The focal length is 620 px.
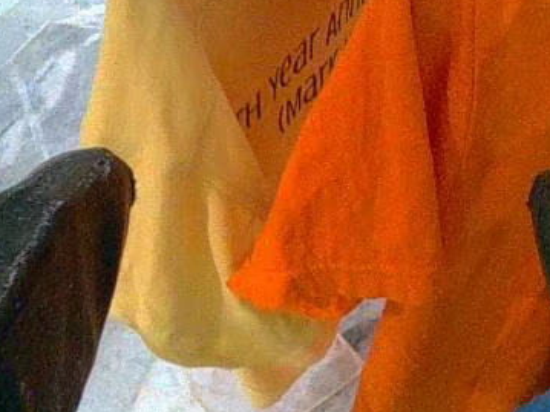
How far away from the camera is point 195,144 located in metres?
0.264

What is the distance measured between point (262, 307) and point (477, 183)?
118 millimetres

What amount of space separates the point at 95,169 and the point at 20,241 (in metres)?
0.023

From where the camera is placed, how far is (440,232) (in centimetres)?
25.9

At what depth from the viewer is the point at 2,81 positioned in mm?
1320

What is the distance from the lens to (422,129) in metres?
0.216

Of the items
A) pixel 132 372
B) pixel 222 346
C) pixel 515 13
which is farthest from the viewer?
pixel 132 372

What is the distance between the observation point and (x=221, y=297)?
31.5 centimetres

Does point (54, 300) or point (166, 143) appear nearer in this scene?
point (54, 300)

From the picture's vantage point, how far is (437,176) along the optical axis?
242 mm

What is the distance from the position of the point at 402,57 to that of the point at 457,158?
0.183 feet

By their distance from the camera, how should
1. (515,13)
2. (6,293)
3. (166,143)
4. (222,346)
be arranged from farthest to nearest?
(222,346) → (166,143) → (515,13) → (6,293)

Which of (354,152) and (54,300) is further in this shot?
(354,152)

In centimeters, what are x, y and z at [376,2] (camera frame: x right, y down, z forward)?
(3.3, -6.7, 20.1)

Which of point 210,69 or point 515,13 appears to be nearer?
point 515,13

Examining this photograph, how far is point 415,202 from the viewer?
0.763ft

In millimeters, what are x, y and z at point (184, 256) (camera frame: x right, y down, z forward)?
(-42, 23, 293)

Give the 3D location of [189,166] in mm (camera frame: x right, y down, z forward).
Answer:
(-37, -17, 269)

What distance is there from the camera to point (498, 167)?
0.240m

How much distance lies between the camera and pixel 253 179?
11.68 inches

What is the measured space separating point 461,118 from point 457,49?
0.027m

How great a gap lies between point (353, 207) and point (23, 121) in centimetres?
113.1
